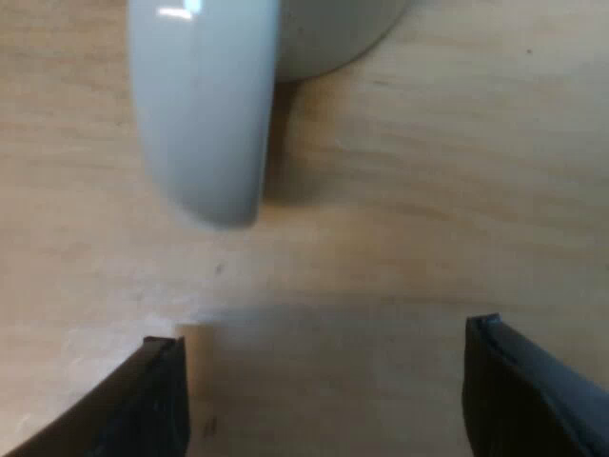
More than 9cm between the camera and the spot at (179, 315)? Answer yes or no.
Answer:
Yes.
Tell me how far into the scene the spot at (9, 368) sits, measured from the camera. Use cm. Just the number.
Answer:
13.6
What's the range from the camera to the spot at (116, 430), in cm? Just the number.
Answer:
7.8
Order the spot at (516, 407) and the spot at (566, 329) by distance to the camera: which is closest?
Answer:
spot at (516, 407)
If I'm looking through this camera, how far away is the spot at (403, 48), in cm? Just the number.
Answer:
15.3
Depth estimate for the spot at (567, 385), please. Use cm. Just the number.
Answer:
8.6
